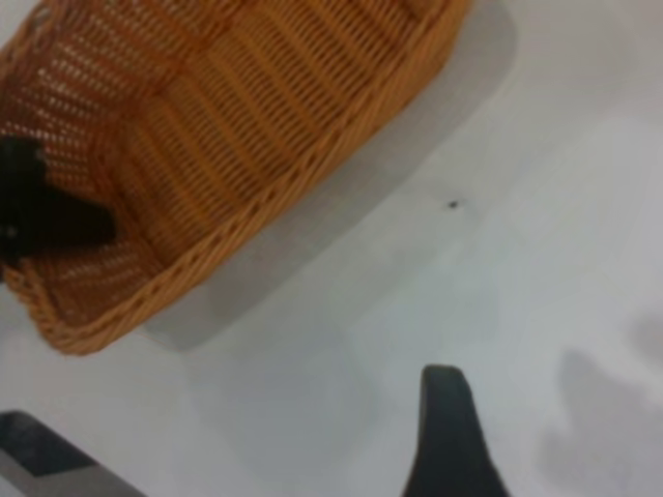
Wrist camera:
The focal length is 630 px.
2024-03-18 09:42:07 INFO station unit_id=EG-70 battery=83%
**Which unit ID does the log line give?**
The unit ID in the log line is EG-70.

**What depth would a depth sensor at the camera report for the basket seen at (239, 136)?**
roughly 40.9 cm

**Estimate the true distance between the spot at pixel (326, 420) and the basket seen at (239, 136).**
roughly 18.7 cm

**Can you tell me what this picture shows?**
A brown woven basket sits on a pale surface, with dark gripper parts showing at the edges of the view.

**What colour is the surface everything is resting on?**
The surface is a pale, whitish grey.

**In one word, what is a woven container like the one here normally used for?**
Storage

